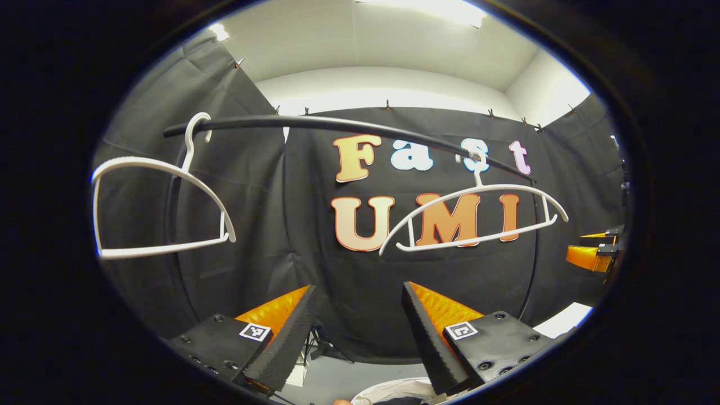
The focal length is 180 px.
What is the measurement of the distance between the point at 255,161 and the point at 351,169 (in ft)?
1.759

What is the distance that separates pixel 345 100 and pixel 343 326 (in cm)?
204.3

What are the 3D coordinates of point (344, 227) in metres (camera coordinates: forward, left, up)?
(0.927, 0.072, -0.131)

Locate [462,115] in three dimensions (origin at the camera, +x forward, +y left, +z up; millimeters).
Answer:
(968, -740, 728)

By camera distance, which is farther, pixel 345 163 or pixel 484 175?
pixel 345 163

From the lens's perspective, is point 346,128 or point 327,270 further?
point 327,270

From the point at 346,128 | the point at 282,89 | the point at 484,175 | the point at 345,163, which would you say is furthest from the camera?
the point at 282,89

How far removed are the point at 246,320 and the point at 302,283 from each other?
0.944 m

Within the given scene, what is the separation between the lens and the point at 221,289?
437 mm

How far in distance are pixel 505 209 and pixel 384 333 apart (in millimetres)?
1080

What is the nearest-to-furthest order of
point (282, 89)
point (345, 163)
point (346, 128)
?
point (346, 128), point (345, 163), point (282, 89)

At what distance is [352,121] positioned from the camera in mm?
214

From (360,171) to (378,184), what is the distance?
0.135m

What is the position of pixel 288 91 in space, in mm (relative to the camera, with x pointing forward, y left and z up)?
(1554, 792, 1468)

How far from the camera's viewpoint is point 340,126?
0.211 meters

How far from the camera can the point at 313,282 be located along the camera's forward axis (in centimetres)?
91.0

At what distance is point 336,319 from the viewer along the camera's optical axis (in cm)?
90.5

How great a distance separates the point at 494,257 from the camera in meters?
0.707

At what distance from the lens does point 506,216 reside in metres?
0.694

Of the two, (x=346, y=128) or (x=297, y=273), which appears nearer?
(x=346, y=128)

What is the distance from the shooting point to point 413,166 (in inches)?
37.31

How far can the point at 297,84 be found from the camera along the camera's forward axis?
1554mm

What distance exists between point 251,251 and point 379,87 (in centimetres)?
184.3
